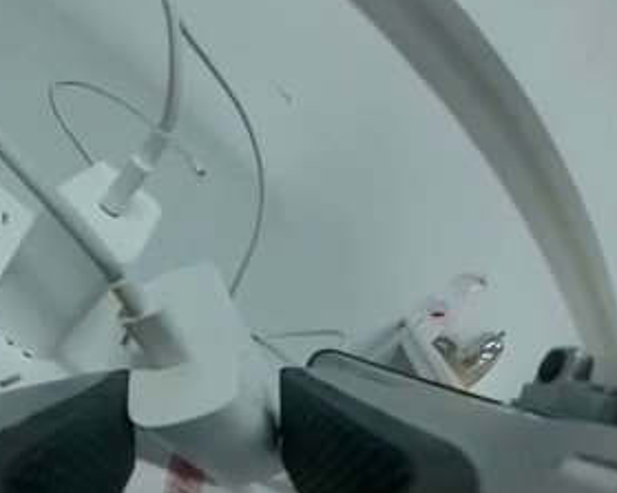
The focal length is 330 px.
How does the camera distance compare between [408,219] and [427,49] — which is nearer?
[427,49]

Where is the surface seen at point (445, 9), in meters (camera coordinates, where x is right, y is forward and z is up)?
(0.426, 0.829, 0.649)

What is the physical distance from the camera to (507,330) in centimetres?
139.1

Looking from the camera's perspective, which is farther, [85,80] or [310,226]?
[310,226]

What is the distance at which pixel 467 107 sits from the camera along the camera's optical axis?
1.033 metres

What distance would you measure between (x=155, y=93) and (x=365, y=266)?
85.6 cm

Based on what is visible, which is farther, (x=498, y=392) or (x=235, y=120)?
(x=498, y=392)

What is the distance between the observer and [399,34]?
0.921 metres

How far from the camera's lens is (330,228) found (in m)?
1.106

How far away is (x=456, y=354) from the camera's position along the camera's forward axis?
4.162ft

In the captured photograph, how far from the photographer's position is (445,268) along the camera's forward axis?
122.8 cm

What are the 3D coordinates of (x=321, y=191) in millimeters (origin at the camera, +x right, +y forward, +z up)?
(45, 1057, 173)

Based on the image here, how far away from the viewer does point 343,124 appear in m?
0.995

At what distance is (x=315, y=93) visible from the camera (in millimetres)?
949

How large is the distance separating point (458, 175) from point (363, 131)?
36.5 cm

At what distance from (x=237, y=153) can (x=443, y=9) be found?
743mm

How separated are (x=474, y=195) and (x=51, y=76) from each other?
48.19 inches
